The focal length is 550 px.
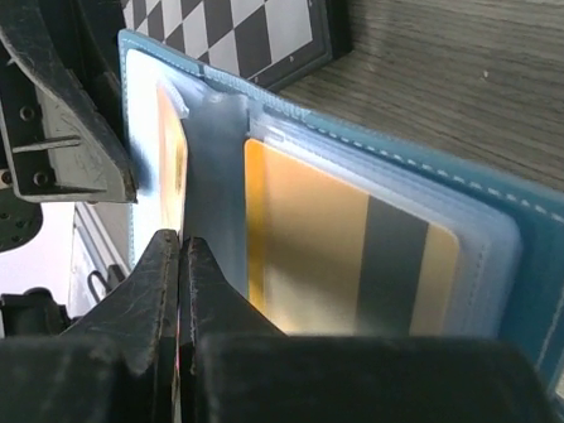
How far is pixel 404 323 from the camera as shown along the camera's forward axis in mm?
108

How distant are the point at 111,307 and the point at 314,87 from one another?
234mm

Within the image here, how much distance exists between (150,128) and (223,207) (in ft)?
0.16

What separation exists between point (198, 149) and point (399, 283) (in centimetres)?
6.4

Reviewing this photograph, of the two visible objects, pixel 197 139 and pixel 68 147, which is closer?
pixel 197 139

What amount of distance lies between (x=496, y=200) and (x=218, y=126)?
0.07 m

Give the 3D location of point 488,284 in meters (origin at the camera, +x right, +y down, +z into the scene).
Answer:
(0.032, 0.011, 0.093)

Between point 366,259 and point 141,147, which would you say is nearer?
point 366,259

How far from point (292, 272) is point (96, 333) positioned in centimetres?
6.7

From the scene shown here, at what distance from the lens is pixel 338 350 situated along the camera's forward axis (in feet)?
0.12

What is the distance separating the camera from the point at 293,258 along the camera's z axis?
13.4 centimetres

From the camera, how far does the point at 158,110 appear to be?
6.56 inches

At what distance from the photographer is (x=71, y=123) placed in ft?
0.69

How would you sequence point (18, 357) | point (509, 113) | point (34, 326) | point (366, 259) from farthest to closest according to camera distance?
1. point (34, 326)
2. point (509, 113)
3. point (366, 259)
4. point (18, 357)

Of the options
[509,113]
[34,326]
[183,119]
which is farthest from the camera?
[34,326]

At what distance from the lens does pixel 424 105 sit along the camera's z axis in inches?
9.51

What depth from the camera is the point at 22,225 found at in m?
0.34

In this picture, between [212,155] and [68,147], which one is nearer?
[212,155]

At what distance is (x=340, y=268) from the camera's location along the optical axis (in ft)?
0.40

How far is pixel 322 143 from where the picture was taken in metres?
0.12

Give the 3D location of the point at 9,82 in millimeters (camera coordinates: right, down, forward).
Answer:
(-120, -57, 222)

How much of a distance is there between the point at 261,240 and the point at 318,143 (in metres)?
0.04

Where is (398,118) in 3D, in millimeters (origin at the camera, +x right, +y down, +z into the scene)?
(51, -42, 255)
